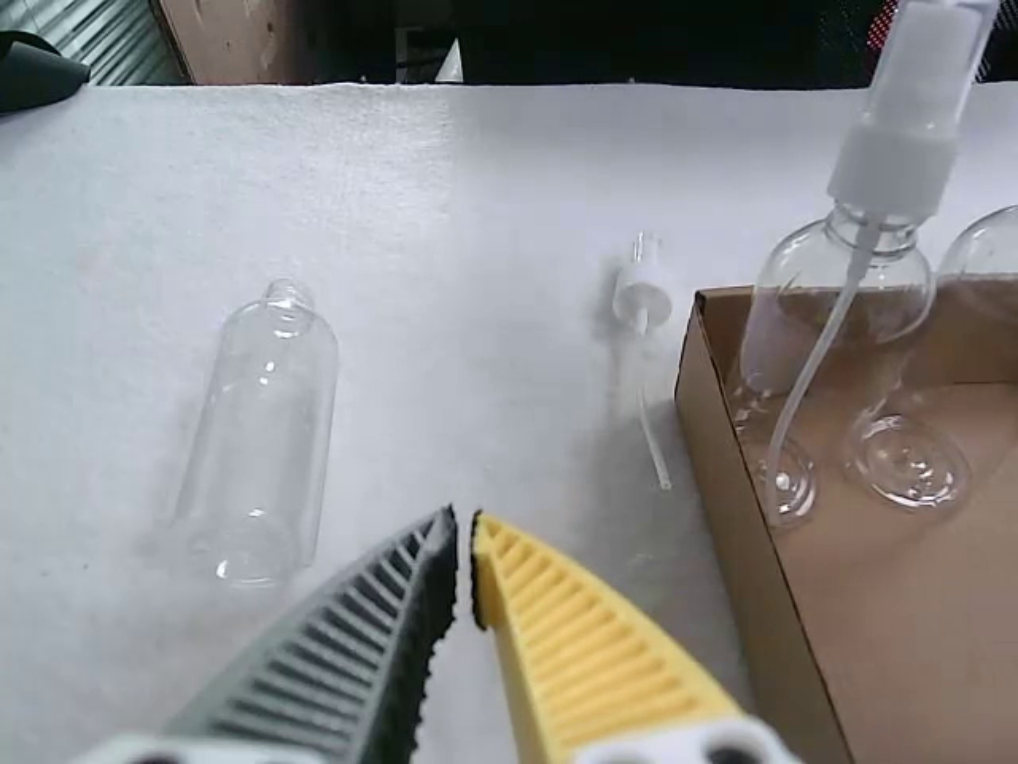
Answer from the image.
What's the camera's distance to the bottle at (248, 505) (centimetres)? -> 23.9cm
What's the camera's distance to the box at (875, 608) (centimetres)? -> 21.1cm
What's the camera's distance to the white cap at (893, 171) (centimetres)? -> 14.9cm
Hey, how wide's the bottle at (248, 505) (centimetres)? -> 4.9cm
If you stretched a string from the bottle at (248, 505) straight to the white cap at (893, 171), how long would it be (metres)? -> 0.207m
